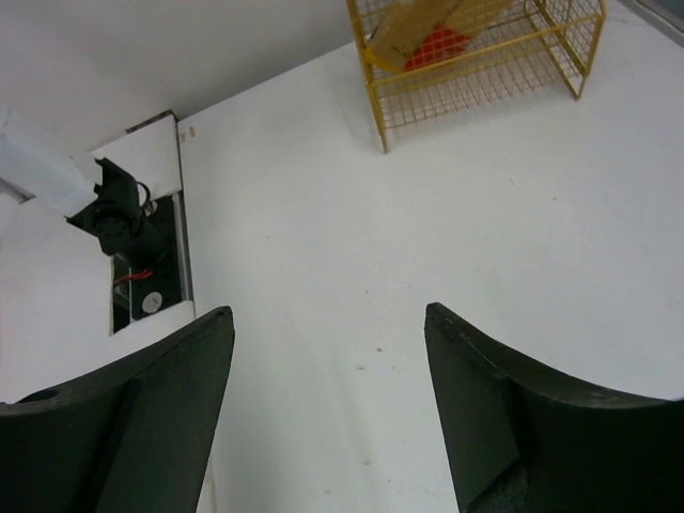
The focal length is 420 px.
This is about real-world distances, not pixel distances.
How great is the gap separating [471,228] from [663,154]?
0.731 feet

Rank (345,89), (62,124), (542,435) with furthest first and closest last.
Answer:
(62,124) > (345,89) > (542,435)

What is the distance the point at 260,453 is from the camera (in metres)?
0.427

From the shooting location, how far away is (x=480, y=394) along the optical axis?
0.294 ft

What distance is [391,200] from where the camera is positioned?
0.534 meters

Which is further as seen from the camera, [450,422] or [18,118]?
[18,118]

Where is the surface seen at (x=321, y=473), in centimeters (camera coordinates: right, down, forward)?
(-2.2, 20.5, 40.2)

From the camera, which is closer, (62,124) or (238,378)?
(238,378)

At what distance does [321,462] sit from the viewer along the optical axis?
1.335 ft

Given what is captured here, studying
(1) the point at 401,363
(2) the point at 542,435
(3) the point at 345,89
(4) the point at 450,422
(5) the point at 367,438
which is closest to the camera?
(2) the point at 542,435

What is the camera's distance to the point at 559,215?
0.461 m

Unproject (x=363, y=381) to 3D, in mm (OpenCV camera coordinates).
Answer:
(20, 125, 434)

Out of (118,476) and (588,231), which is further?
(588,231)

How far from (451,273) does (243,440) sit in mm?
285

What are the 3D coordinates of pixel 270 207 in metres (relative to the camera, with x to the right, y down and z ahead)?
(-0.101, -0.072, 0.586)

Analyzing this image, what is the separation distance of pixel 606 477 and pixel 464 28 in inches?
23.17

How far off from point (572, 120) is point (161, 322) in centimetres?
57.4

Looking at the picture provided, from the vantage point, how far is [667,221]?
425 millimetres

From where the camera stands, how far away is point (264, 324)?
19.66 inches

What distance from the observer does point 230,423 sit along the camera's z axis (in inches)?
17.80

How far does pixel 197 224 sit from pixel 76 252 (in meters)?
0.216

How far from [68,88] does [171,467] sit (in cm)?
79.7

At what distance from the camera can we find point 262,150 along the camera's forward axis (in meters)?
0.649
